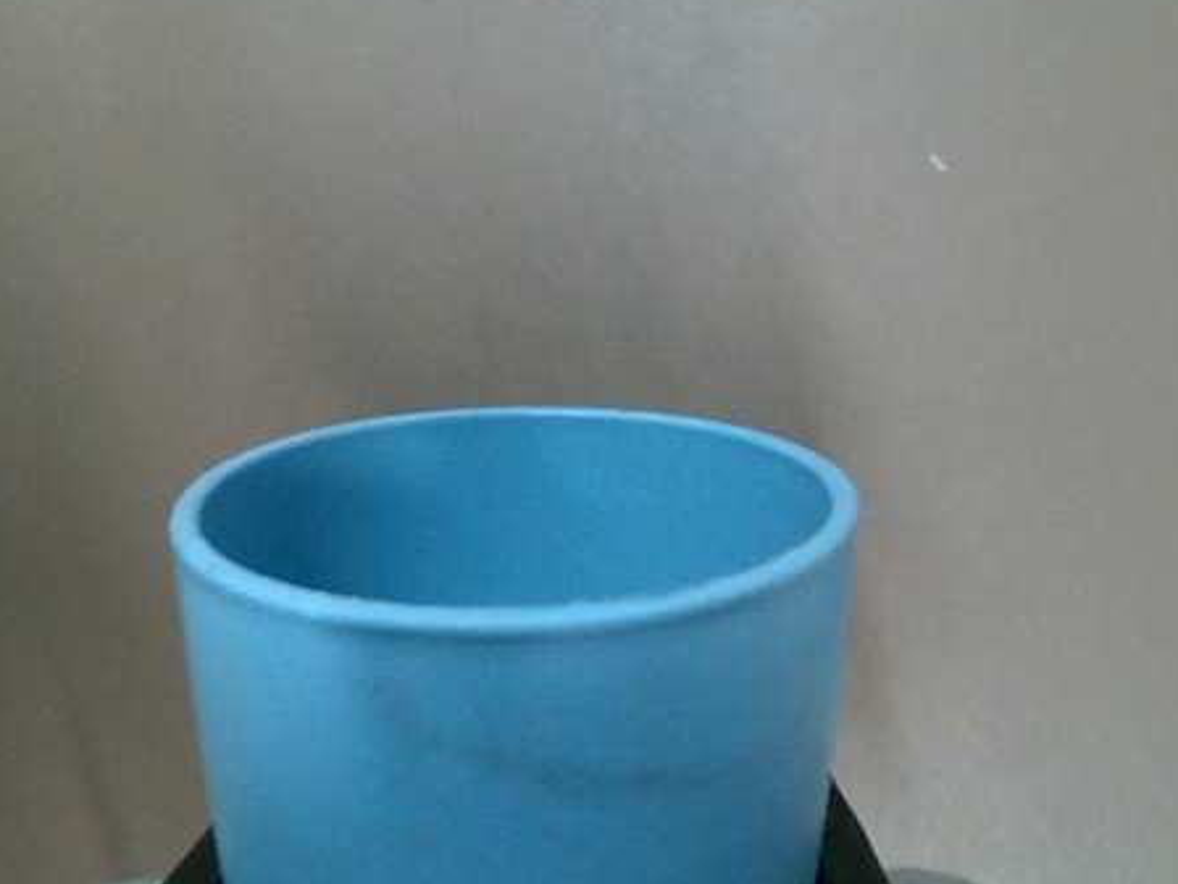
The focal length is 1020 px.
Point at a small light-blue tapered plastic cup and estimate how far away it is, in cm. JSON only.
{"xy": [519, 651], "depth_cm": 8.5}
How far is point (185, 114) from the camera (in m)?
0.26
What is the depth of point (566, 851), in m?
0.09
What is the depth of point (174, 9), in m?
0.26
